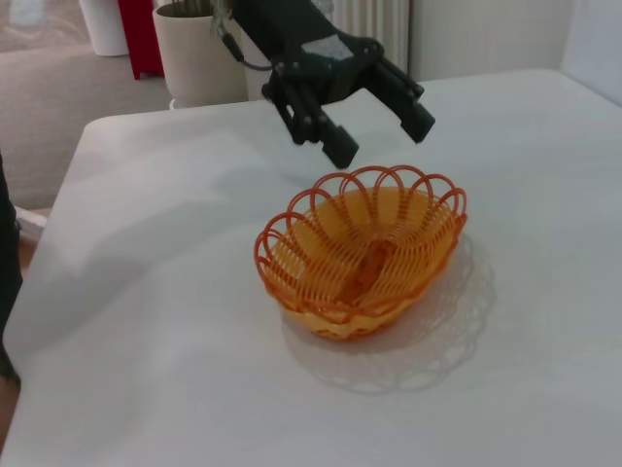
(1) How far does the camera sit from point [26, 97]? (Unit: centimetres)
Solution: 213.1 centimetres
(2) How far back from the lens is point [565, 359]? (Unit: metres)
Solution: 0.329 metres
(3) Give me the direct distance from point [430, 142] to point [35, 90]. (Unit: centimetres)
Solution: 202.7 centimetres
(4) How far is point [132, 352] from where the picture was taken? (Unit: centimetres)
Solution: 35.7 centimetres
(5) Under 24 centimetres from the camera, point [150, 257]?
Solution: No
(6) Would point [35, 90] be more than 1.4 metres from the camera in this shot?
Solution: Yes
